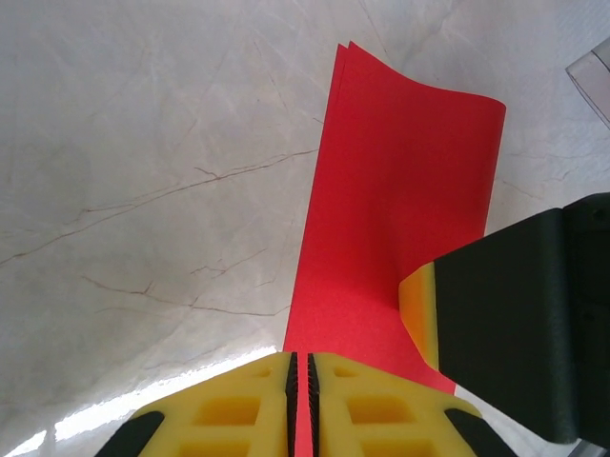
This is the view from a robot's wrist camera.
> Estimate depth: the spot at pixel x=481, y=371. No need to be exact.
about 4 inches
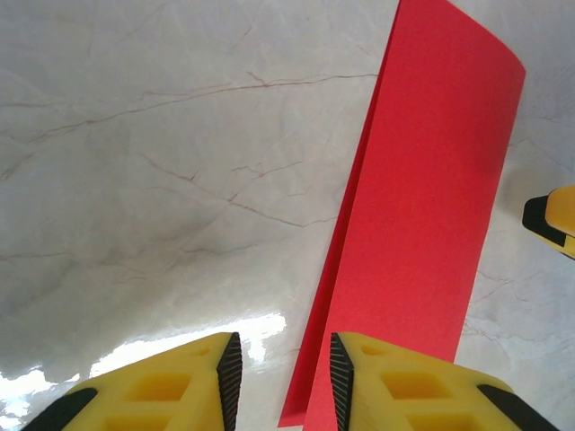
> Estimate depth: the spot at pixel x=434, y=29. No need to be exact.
about 6 inches
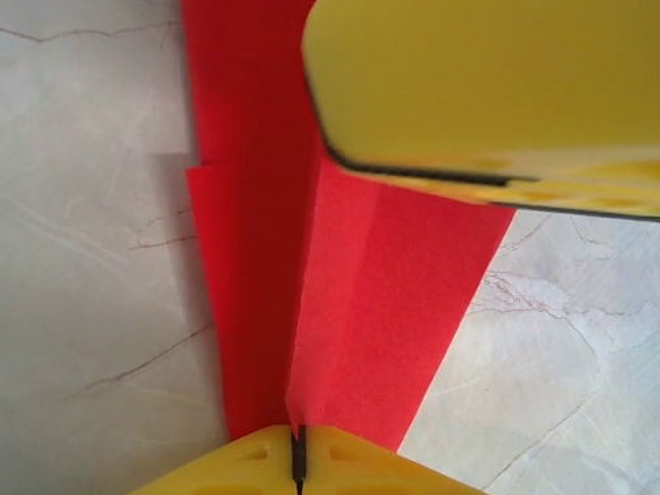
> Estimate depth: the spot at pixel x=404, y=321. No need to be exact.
about 4 inches
